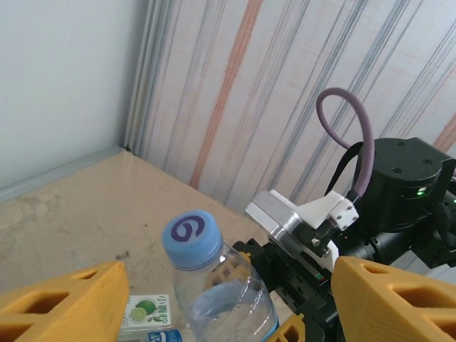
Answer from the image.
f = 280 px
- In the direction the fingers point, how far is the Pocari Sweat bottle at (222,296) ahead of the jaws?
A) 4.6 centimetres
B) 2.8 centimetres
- A) 4.6 centimetres
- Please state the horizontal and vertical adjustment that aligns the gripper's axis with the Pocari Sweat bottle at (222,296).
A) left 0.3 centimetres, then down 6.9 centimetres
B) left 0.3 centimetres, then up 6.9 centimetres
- A) left 0.3 centimetres, then down 6.9 centimetres
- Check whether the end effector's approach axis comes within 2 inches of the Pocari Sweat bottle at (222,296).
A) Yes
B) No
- B) No
